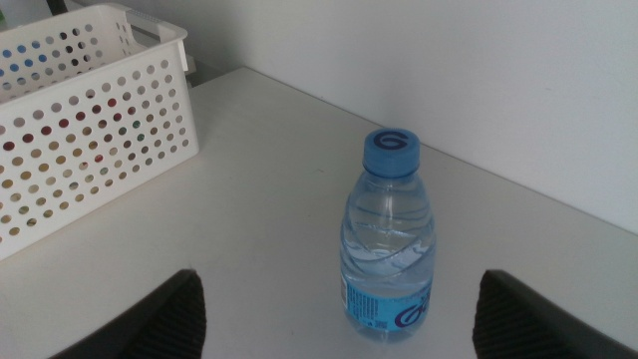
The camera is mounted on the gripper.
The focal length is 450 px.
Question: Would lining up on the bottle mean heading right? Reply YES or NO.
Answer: YES

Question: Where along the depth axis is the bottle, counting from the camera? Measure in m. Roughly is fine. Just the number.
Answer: 0.27

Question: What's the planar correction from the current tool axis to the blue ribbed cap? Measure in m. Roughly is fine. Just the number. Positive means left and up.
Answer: [-0.03, 0.00]

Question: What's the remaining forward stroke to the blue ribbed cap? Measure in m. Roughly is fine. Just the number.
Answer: 0.14

